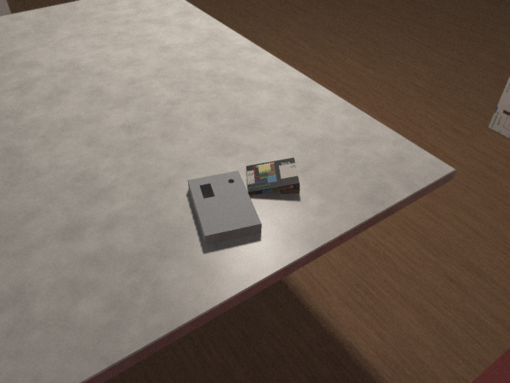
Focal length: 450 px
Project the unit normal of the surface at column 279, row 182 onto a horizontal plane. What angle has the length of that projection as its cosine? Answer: about 80 deg
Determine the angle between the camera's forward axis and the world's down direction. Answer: about 48 deg
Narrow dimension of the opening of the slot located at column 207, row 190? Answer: about 2.2 centimeters
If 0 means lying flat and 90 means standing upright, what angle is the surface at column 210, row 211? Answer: about 0 deg
